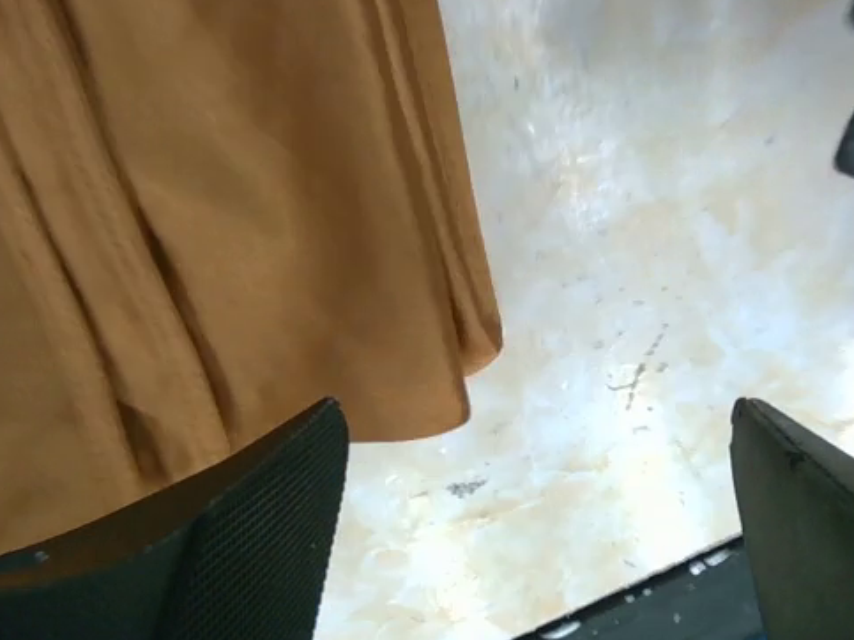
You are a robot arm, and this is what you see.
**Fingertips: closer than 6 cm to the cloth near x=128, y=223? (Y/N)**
N

